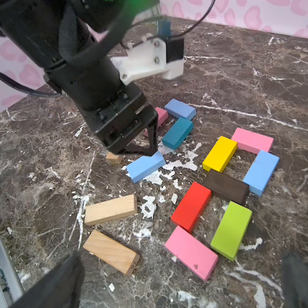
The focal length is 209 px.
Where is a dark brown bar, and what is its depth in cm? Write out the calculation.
Pixel: (225, 187)
Opposite edges: (205, 178), (246, 196)
Apparent span = √((246 - 205)² + (196 - 178)²) = 45 px
Actual span ≈ 6.1 cm
Depth = focal length · actual span / apparent span = 209 · 6.1 / 45 = 28.3 cm
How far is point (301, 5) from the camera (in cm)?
51.5
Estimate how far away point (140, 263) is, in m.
0.27
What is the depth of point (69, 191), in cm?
35.9
